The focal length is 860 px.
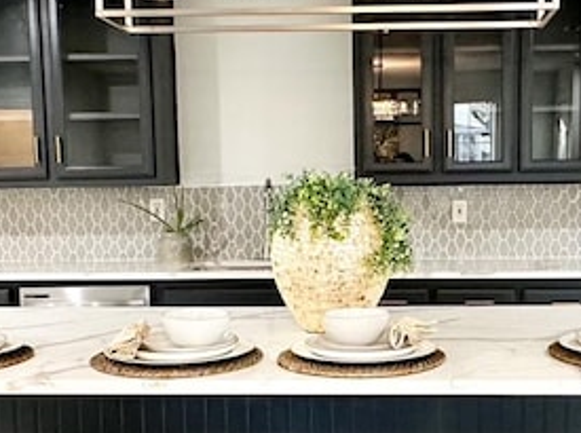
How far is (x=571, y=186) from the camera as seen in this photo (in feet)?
14.2

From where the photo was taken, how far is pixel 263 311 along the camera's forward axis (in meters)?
2.52

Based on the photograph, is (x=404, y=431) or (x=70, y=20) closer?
(x=404, y=431)

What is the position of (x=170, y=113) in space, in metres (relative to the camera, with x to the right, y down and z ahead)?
(-0.58, -0.51, 4.30)

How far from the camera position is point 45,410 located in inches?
83.6

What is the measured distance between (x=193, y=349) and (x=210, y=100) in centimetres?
286

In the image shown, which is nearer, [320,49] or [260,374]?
[260,374]

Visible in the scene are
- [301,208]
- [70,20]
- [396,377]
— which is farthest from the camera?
[70,20]

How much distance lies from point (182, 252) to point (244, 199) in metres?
0.44

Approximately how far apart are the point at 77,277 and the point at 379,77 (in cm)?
171

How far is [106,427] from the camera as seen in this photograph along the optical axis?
2.11m

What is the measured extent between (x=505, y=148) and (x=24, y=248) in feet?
8.49

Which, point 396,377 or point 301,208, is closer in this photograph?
point 396,377

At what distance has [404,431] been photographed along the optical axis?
1.99m

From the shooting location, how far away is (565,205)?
4.36m

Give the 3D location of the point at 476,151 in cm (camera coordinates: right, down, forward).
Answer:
(90, -32, 410)

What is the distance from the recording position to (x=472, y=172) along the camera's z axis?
4.09 m

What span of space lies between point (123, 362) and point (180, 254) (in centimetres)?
265

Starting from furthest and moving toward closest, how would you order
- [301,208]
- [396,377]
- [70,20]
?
[70,20]
[301,208]
[396,377]

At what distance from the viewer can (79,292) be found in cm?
407

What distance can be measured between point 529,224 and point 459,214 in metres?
0.37

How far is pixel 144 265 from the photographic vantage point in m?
4.39

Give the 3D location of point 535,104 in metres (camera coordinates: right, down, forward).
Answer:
(1.18, -0.54, 4.07)
